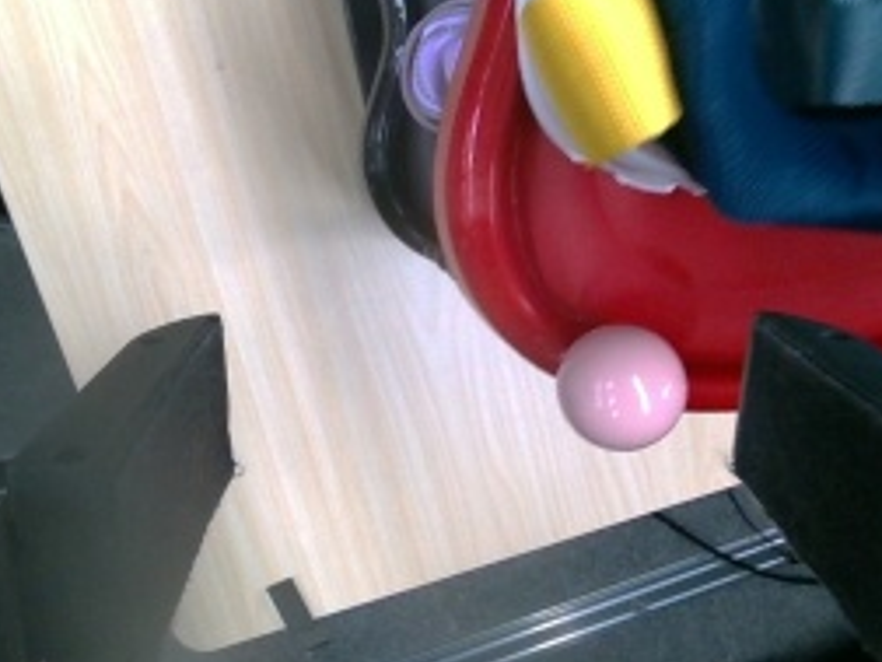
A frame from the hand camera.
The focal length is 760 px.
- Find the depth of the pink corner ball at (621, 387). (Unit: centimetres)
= 17.8
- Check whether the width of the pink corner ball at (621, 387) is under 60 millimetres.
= Yep
